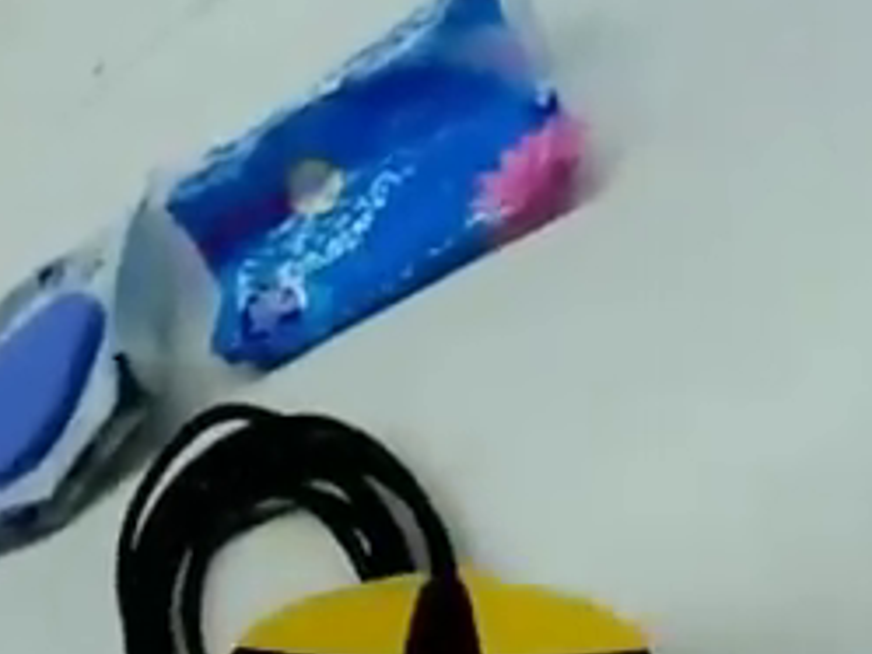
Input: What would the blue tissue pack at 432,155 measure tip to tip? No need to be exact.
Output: Somewhere around 5 inches.
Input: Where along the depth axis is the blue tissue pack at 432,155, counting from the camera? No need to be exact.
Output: The depth is 9 inches.
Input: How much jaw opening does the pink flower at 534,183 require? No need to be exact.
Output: 1 inch
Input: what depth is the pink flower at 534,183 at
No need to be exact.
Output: The depth is 8 inches.
